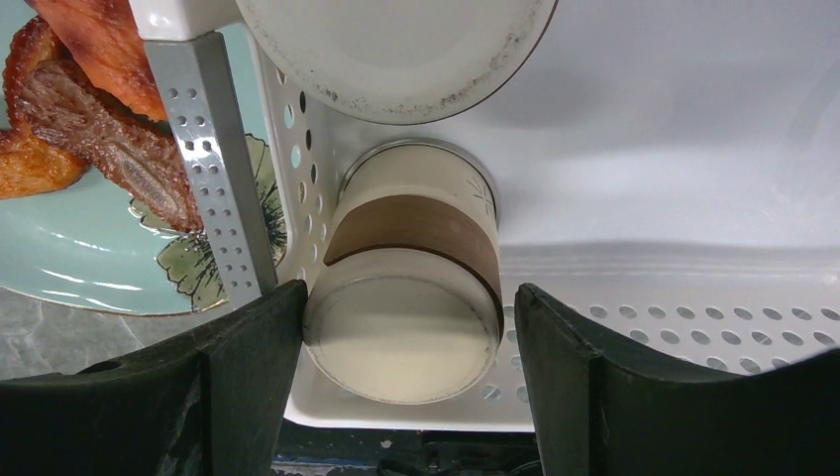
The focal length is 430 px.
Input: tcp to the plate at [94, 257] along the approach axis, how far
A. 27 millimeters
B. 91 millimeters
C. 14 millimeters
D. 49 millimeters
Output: D
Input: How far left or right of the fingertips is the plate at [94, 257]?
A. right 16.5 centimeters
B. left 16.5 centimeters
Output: B
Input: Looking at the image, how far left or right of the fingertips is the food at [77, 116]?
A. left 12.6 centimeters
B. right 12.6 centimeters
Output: A
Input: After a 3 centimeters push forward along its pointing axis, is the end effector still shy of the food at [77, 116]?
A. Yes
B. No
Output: A
